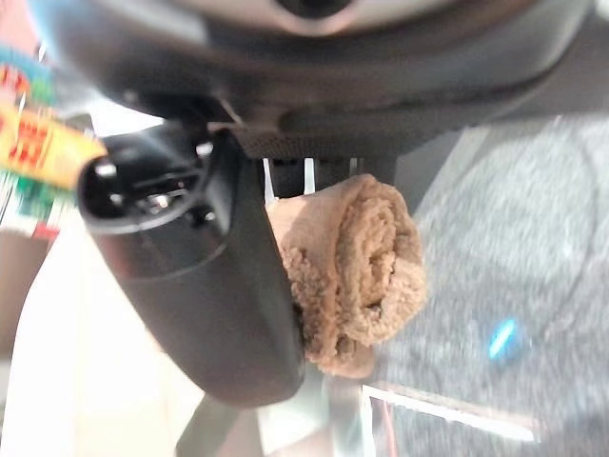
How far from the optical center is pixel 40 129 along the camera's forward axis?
317 mm

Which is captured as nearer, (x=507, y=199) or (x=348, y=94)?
(x=348, y=94)

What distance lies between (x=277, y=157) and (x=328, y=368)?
63 mm

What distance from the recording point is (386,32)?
0.139 feet

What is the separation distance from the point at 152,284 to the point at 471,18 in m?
0.07

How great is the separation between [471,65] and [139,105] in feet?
0.19

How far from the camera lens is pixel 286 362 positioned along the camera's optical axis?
8.1cm

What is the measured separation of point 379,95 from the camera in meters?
0.05

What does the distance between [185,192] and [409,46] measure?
0.05 m

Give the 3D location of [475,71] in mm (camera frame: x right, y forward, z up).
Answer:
(29, 49, 28)

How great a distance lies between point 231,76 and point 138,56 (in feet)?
0.05

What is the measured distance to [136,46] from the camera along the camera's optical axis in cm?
4.3

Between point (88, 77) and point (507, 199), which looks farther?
point (507, 199)

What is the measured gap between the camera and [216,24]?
40mm

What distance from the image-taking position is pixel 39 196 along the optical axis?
1.235ft

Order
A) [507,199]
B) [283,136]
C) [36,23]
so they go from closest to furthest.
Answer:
[36,23] → [283,136] → [507,199]

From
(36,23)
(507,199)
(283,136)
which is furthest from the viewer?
(507,199)

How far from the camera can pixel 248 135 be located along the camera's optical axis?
0.07 m

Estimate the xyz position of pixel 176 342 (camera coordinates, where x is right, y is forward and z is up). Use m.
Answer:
(-0.031, 0.071, -0.026)

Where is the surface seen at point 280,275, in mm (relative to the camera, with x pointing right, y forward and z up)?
(-6, 76, -10)

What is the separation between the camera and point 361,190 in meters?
0.09

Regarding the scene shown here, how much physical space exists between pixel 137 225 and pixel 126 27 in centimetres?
3.0
